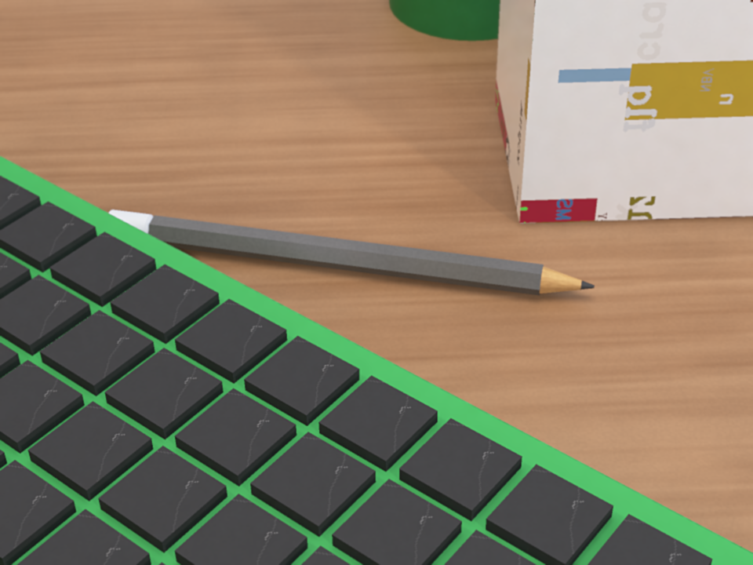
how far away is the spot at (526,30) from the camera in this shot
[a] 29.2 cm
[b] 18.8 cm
[a] 29.2 cm

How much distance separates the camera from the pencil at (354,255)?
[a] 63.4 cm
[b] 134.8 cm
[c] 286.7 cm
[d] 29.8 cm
[d] 29.8 cm

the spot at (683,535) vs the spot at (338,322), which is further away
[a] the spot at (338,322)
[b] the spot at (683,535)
[a] the spot at (338,322)

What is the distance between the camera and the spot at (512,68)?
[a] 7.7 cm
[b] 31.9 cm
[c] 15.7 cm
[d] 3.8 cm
[b] 31.9 cm

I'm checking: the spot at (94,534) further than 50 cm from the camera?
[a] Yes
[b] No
[b] No

